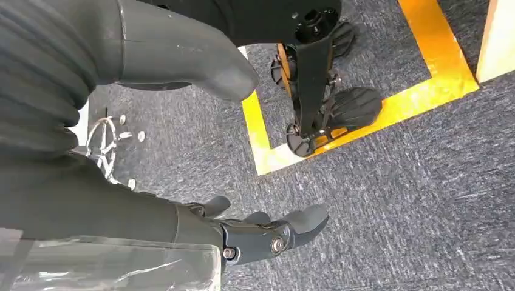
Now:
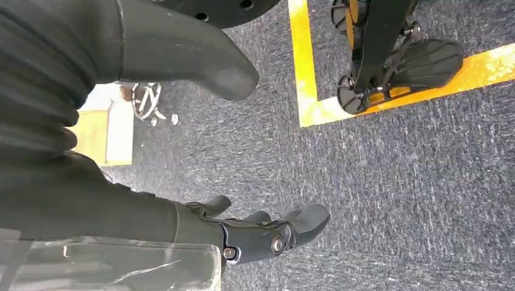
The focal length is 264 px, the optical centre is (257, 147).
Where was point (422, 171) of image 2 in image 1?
[372, 200]
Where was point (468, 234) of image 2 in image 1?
[422, 251]
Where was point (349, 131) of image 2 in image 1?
[303, 173]
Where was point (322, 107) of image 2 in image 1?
[276, 154]
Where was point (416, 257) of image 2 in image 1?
[384, 284]
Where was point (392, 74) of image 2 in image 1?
[329, 118]
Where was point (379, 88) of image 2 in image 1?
[321, 131]
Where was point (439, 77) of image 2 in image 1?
[367, 117]
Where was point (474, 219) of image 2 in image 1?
[423, 236]
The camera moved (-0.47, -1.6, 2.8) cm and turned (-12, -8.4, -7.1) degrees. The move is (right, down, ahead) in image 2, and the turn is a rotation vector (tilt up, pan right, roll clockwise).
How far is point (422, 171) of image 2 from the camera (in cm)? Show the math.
Same point in image 1: (372, 200)
Lens distortion: small
With the camera's turn undone = (372, 200) rotated by (12, 8.4, 7.1) degrees = (413, 163)
Disparity in x = 413 − 422 = -9 px, too small to triangulate
Estimated depth ≈ 53.5 cm
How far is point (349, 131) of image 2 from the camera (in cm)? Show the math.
Same point in image 1: (303, 173)
Lens distortion: small
With the camera's turn undone = (303, 173) rotated by (12, 8.4, 7.1) degrees = (344, 126)
Disparity in x = 344 − 349 = -5 px, too small to triangulate
Estimated depth ≈ 64.7 cm
